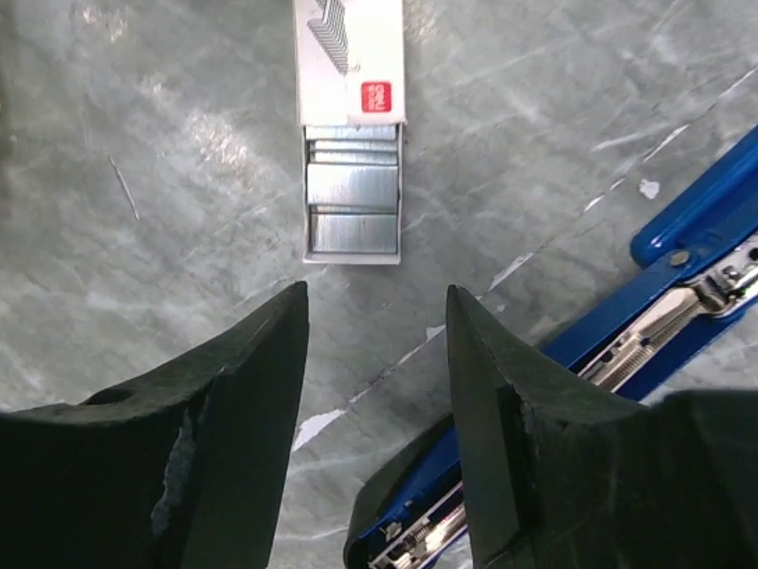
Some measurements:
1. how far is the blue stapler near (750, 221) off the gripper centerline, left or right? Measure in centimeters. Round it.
Looks like 10 cm to the right.
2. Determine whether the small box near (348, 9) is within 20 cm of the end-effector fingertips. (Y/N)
Y
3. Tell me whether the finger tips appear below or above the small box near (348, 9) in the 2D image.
The finger tips appear below the small box near (348, 9) in the 2D image.
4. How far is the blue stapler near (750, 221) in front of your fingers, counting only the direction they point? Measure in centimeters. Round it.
Looks like 2 cm.
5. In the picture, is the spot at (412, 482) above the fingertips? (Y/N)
N.
